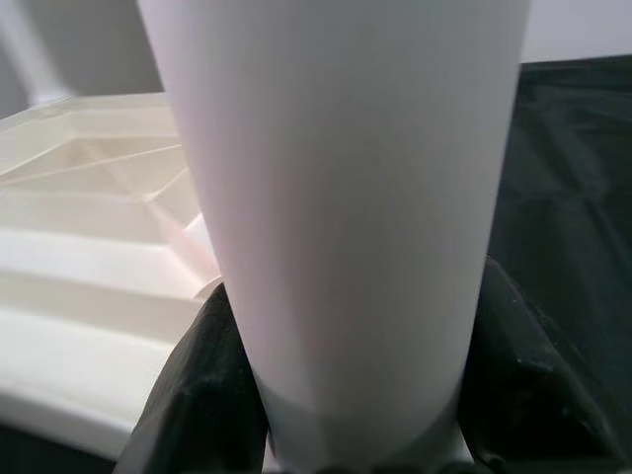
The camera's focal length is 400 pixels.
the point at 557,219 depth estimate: 256 mm
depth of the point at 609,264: 217 mm
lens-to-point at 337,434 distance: 60 mm
